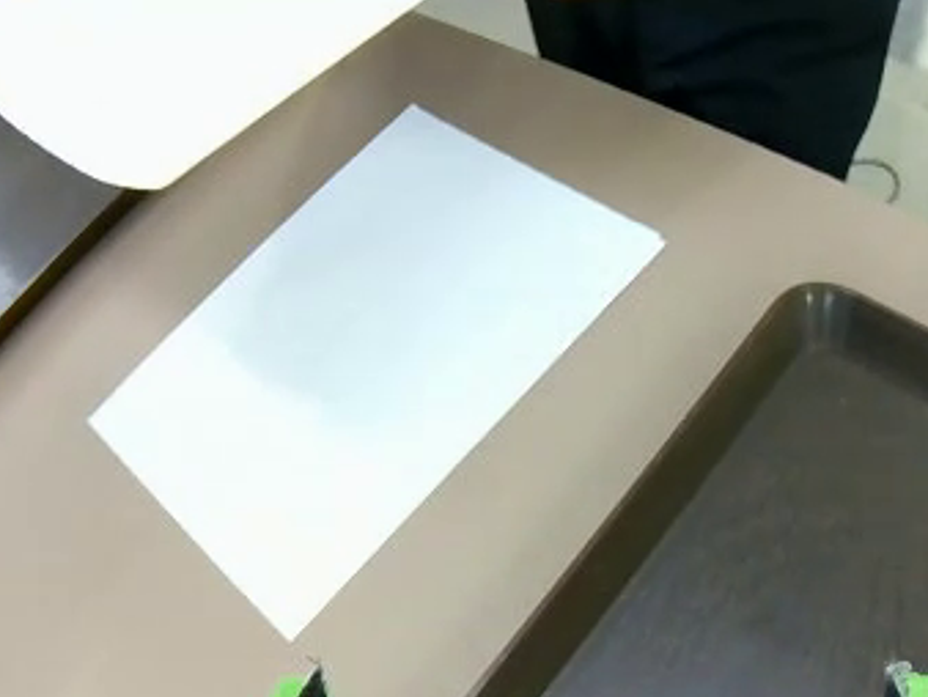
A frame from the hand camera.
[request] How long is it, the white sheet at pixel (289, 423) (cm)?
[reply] It measures roughly 29.3 cm.
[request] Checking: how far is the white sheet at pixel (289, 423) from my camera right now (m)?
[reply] Depth: 0.530 m.
